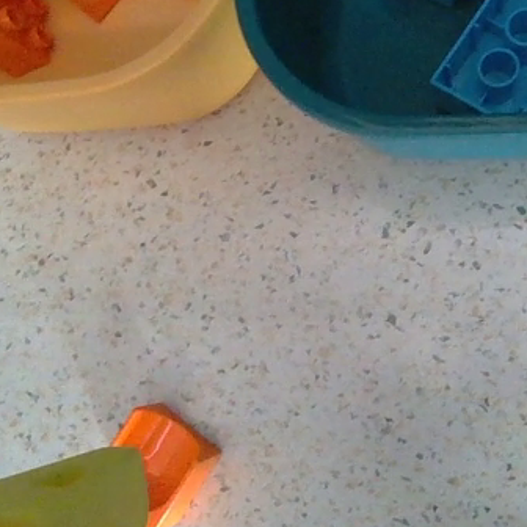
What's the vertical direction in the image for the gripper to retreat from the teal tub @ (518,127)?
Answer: down
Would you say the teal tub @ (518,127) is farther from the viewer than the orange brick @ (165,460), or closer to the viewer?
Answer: closer
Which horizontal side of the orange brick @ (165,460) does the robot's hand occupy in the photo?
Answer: right
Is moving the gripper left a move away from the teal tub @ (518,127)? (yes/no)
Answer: yes
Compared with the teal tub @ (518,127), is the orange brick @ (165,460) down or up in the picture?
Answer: down
